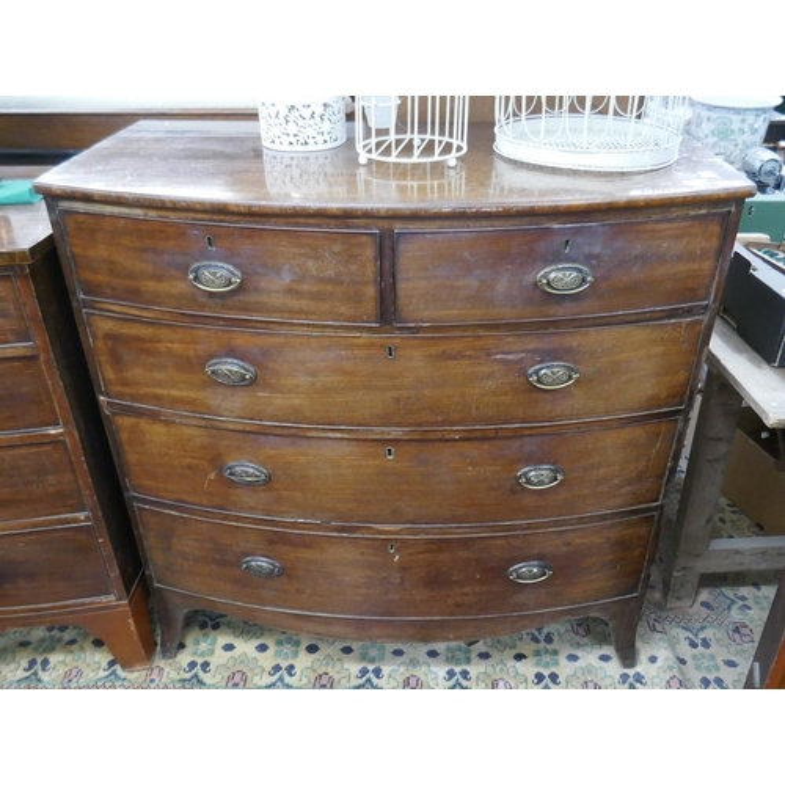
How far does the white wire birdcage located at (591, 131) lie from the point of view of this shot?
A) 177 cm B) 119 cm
A)
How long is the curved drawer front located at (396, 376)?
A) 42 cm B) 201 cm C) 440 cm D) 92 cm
D)
